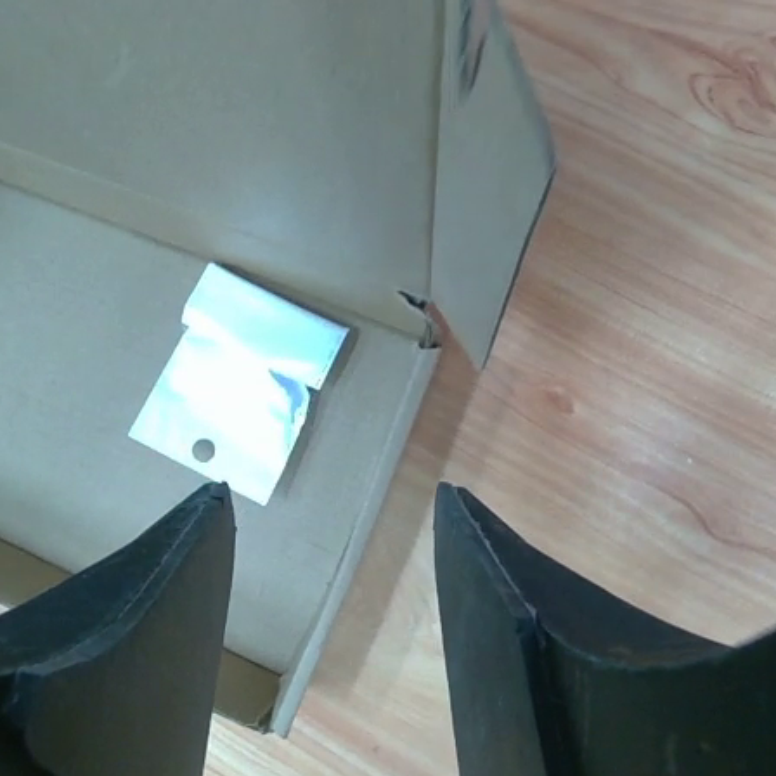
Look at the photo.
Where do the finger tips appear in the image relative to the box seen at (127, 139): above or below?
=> In the image, the finger tips are below the box seen at (127, 139).
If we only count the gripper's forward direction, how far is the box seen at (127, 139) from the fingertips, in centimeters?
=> About 9.4 centimeters along the axis.
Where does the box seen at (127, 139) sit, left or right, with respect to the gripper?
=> Pretty sure it's left.
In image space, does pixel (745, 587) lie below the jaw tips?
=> Yes.
